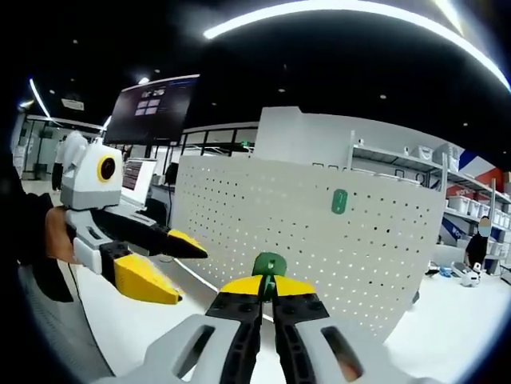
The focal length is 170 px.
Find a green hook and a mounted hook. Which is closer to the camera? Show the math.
Green hook: pixel (269, 266), depth ≈ 12.3 cm
Mounted hook: pixel (339, 201), depth ≈ 28.1 cm
Compare the depths: 12.3 < 28.1
Closer to the camera: green hook
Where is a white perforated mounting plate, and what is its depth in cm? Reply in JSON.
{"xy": [319, 248], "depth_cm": 29.5}
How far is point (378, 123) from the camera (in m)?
2.165
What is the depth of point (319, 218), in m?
0.298
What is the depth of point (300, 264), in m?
0.311
